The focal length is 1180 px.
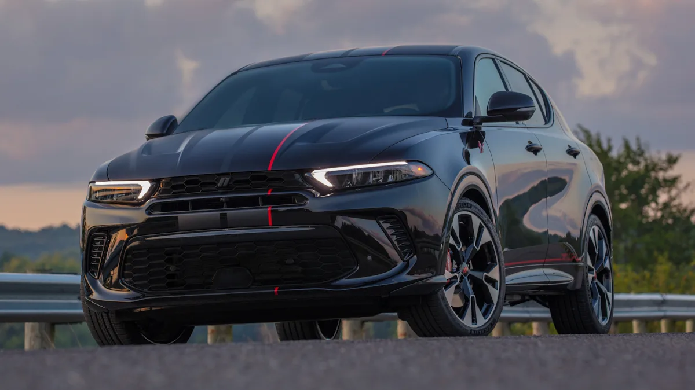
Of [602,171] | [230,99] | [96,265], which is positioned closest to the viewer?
[96,265]

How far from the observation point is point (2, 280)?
7.14 metres

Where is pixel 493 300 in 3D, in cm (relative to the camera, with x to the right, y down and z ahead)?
(78, 56, 629)

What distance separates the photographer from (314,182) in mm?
5566

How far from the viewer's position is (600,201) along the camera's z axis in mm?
8875

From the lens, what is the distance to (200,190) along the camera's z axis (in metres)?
5.69

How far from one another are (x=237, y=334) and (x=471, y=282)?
3.59 meters

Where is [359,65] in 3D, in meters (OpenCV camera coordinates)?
(0.07, -0.80, 7.30)

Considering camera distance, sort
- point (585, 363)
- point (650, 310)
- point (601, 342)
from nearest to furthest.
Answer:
point (585, 363), point (601, 342), point (650, 310)

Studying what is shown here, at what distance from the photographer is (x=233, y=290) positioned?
5.61 meters

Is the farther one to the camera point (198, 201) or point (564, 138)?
point (564, 138)

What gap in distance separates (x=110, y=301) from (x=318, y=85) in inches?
80.6

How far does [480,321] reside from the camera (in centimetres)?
619

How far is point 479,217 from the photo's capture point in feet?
20.6

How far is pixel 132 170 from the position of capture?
19.5 feet

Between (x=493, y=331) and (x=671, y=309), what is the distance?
2122 mm

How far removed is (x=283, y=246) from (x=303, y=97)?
174 centimetres

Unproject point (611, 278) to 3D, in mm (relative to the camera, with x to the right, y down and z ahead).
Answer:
(1985, 625, 8891)

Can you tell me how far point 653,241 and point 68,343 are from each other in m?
71.5

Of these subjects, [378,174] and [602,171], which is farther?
[602,171]

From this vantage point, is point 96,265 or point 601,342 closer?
point 601,342

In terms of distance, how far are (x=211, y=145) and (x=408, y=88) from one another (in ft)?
4.88

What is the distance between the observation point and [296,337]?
28.2ft
